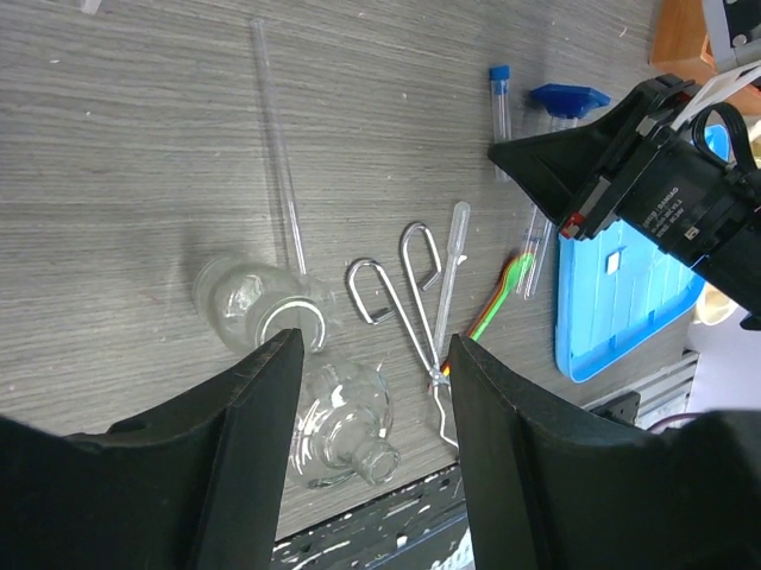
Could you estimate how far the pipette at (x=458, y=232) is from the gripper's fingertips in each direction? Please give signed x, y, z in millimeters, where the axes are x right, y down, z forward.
(60, -58, 201)
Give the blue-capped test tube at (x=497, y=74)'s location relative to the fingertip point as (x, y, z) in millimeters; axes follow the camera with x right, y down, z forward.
(88, -173, 190)
